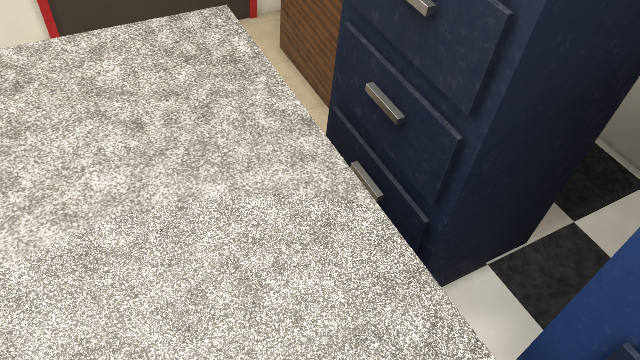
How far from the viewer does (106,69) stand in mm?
1608

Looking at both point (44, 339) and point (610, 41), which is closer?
point (44, 339)

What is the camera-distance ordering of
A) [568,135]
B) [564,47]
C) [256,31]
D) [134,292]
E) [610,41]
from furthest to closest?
[256,31]
[568,135]
[610,41]
[564,47]
[134,292]

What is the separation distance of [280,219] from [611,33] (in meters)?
1.00

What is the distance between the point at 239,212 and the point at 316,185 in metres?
0.22

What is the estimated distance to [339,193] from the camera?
1.35 m

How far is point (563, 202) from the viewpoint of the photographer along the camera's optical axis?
2518mm

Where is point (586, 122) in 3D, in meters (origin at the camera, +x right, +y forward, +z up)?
(0.881, 1.685, 0.190)

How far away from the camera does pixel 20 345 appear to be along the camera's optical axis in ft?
3.33

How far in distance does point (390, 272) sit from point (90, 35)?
50.59 inches

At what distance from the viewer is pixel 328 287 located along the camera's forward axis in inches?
45.69

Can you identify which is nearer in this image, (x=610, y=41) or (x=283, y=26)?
(x=610, y=41)

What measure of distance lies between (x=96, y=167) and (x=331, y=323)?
74.0 centimetres

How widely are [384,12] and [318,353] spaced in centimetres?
105.3

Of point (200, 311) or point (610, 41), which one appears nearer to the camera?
point (200, 311)

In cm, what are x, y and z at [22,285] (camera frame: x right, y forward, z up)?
(-64.3, 110.2, -22.8)

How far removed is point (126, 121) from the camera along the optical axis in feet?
4.79

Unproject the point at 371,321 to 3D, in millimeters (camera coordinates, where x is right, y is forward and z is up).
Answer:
(113, 1114, -309)

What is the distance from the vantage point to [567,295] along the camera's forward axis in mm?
2166

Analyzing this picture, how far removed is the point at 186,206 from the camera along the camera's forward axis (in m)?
1.28

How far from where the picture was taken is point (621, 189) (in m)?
2.61

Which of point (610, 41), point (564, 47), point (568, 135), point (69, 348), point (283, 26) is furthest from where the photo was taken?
point (283, 26)

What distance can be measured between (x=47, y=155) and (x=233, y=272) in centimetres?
62.2
